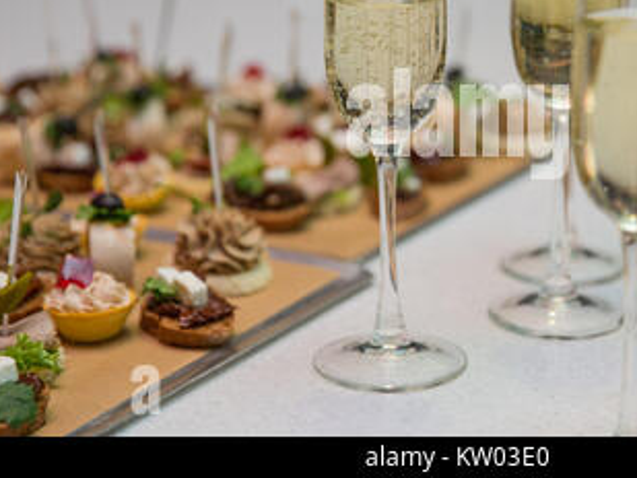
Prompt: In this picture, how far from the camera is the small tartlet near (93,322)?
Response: approximately 964 millimeters

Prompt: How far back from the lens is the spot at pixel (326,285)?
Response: approximately 1054 millimeters

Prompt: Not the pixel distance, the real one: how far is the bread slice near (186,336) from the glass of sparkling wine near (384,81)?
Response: approximately 156 millimeters

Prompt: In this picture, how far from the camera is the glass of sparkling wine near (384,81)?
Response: approximately 907 millimeters

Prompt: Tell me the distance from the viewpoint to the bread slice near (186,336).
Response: approximately 963 millimeters

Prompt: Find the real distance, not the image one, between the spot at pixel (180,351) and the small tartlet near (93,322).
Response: approximately 41 millimeters

